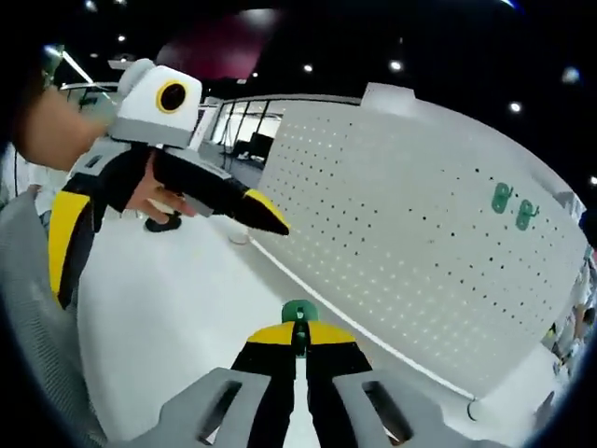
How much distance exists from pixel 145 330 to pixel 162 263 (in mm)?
157

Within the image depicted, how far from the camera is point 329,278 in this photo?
1.193 ft

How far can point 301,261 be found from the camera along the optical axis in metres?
0.405

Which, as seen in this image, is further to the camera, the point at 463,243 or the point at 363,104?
the point at 363,104

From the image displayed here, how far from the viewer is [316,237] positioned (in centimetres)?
37.8

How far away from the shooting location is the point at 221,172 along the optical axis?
6.19 inches

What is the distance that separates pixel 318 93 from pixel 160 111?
4433 mm

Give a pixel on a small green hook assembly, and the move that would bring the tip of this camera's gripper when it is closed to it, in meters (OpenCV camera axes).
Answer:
[298, 312], offset (-0.013, -0.001, -0.005)

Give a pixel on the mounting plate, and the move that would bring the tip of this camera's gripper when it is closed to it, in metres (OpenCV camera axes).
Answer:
[401,233], offset (0.142, -0.051, 0.147)

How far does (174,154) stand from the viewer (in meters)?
0.132

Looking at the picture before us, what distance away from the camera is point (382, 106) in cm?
215.5

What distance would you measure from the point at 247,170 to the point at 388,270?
2.186 metres

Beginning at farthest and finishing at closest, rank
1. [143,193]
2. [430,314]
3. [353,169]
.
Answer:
[353,169], [430,314], [143,193]

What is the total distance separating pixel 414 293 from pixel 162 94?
0.385 m

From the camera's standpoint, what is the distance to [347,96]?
3.114m

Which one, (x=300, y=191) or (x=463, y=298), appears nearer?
(x=463, y=298)

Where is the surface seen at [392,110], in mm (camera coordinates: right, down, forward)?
(1219, -1620, 2092)

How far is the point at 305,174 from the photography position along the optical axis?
0.386 metres

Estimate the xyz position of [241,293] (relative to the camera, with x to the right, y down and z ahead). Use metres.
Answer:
(-0.106, 0.110, 0.323)
